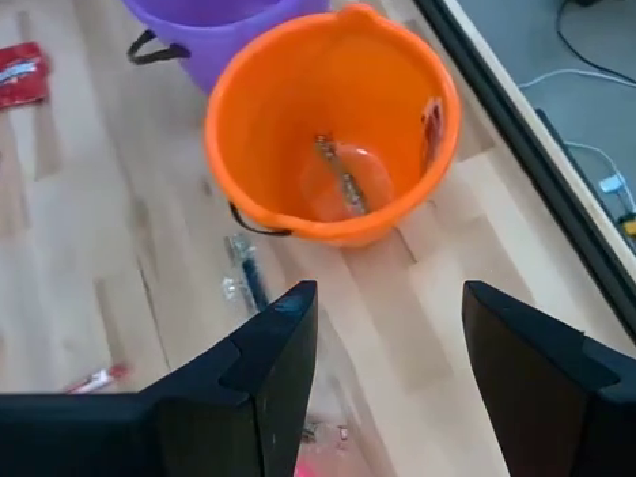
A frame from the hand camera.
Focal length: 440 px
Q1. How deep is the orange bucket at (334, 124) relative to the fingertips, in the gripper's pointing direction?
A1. 11.9 inches

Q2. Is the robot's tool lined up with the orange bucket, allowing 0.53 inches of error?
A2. nope

